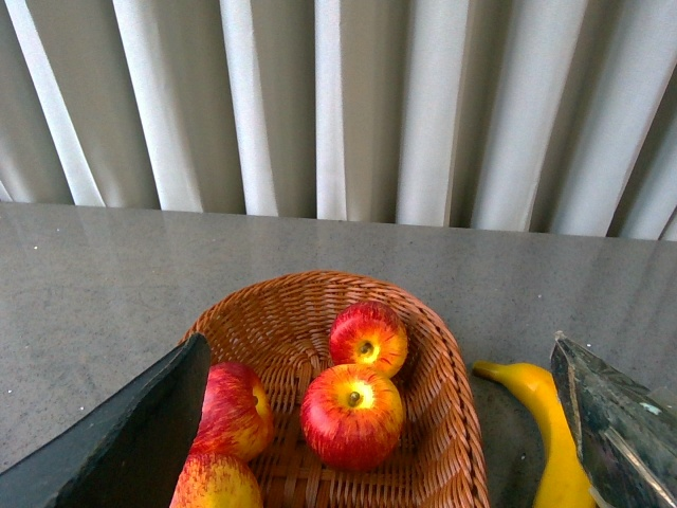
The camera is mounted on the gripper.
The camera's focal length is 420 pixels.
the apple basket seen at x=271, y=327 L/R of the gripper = left
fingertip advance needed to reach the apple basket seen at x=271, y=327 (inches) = 10.2
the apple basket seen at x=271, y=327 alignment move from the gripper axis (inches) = 3.0 left, 7.9 down
